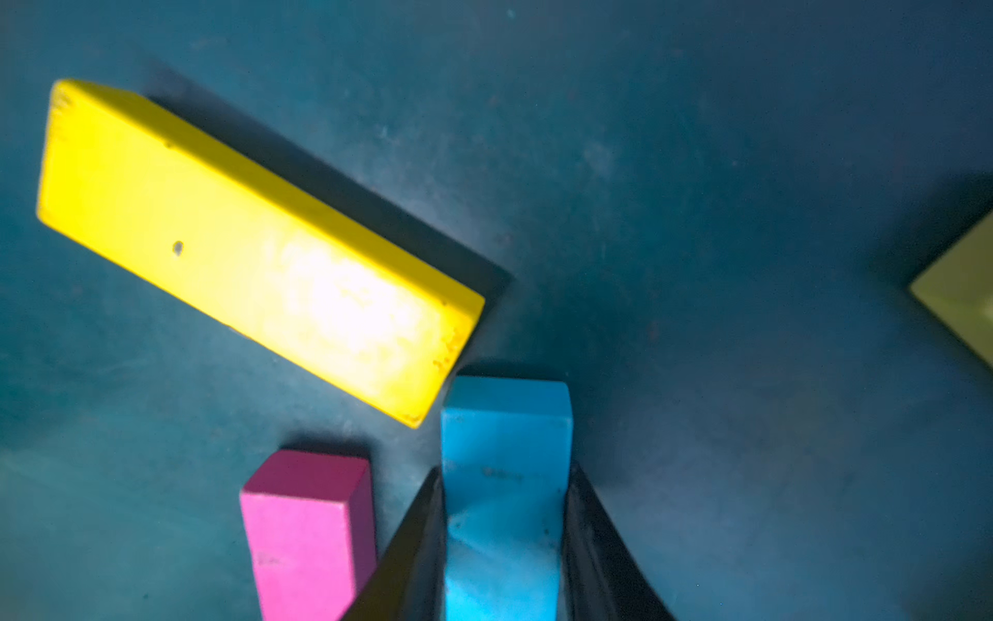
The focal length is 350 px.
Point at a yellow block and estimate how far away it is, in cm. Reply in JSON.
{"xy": [150, 192], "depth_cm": 6.8}
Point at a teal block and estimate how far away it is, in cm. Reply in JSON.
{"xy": [505, 419], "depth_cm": 7.7}
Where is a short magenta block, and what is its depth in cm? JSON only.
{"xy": [308, 492], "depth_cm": 8.8}
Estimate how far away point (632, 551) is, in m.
0.101
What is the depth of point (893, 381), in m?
0.083
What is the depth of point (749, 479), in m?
0.092
